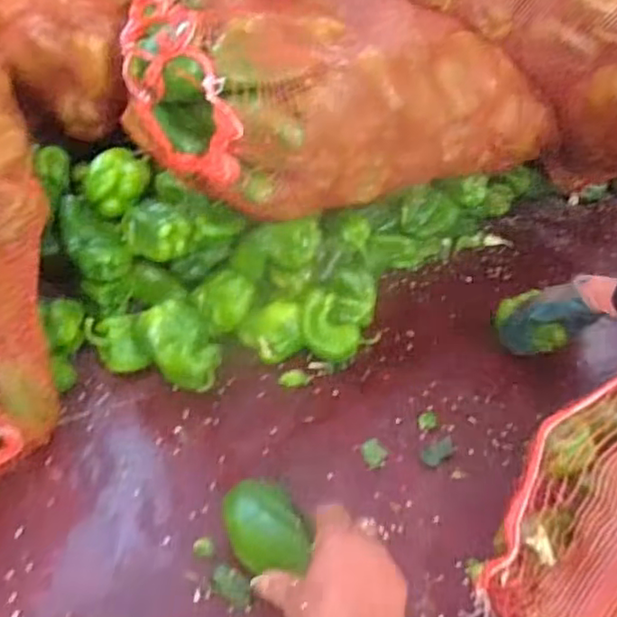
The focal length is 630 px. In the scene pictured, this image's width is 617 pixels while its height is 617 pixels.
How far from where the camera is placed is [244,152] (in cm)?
79.4

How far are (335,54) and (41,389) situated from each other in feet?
1.79

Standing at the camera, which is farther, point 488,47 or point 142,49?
point 488,47

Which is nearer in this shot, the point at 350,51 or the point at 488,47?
the point at 350,51

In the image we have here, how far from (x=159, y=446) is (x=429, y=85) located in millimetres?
634

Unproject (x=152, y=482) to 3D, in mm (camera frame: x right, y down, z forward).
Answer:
(-179, 200, 739)

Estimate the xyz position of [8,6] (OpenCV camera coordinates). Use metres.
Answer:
(-0.454, -0.457, 0.962)

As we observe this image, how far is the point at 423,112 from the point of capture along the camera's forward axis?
89.4 cm

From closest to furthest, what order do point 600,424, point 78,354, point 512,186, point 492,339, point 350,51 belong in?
point 600,424 < point 350,51 < point 78,354 < point 492,339 < point 512,186

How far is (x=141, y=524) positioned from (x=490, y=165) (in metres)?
0.79

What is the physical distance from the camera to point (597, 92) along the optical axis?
99.2 cm

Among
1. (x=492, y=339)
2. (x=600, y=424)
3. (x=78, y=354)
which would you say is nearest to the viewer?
(x=600, y=424)

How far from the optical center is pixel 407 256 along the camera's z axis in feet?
3.80

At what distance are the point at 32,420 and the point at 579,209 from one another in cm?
122.0

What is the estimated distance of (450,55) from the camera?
98.5cm

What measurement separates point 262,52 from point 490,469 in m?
0.59

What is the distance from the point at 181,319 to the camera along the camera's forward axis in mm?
859

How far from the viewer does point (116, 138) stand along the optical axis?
40.63 inches

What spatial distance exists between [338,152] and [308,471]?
405mm

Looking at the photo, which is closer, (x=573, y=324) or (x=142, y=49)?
(x=142, y=49)

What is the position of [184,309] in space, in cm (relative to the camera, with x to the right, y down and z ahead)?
(-16.7, 0.2, 86.1)

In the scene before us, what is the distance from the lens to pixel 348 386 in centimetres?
89.4

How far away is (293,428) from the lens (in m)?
0.83
